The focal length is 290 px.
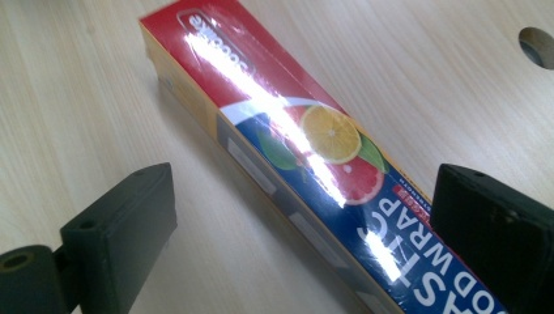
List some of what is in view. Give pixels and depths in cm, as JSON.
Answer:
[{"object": "table", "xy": [79, 98], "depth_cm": 17.3}, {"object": "plastic wrap box", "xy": [294, 151], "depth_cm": 13.1}]

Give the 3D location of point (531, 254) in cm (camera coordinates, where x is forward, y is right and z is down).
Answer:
(6.1, 5.5, 2.1)

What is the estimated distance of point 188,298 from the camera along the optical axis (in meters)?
0.15

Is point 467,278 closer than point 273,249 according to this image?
Yes

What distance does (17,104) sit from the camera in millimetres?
165

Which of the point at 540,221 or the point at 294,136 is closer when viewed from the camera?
the point at 540,221

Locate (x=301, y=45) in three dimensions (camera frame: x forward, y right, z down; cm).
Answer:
(21.8, 1.9, -8.5)

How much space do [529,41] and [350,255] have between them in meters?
0.31

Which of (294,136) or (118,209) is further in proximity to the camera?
(294,136)

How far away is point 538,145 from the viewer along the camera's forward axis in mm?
230

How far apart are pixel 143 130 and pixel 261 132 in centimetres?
8.7

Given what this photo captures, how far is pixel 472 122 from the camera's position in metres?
0.23

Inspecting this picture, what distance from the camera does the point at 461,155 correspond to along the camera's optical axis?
213mm

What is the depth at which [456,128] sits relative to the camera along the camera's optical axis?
22.0cm

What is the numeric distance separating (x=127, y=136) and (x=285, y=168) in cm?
10.5

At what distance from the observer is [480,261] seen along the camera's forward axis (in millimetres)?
75

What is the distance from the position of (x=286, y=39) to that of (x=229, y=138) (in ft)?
0.36

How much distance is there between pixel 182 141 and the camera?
0.579ft
